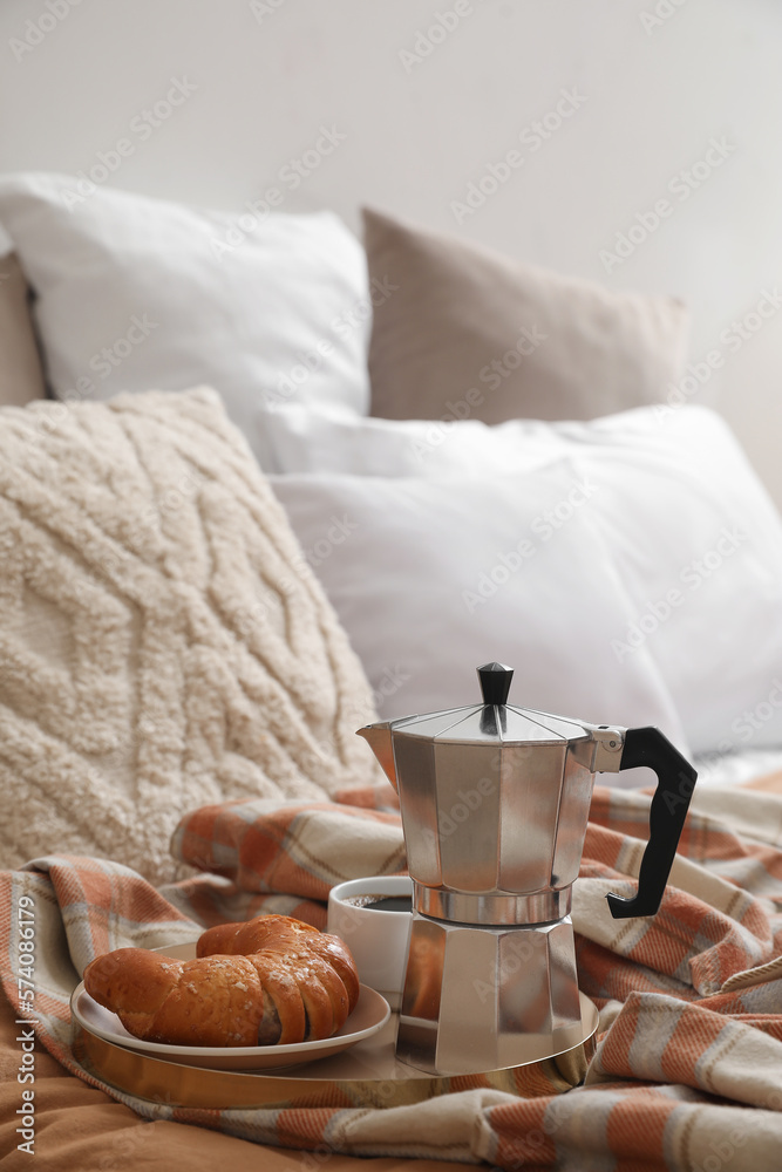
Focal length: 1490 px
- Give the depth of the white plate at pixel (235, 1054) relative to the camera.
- About 76.8 centimeters.
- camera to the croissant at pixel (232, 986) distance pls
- Approximately 78.8 centimeters.
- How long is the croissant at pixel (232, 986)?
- Roughly 14.3 centimeters at its longest.
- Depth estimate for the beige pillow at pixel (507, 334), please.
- 206.5 centimeters.
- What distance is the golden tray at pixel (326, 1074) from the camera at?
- Approximately 79.8 centimeters.
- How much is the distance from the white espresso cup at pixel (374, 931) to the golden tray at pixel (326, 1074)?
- About 11.6 centimeters, straight-line.
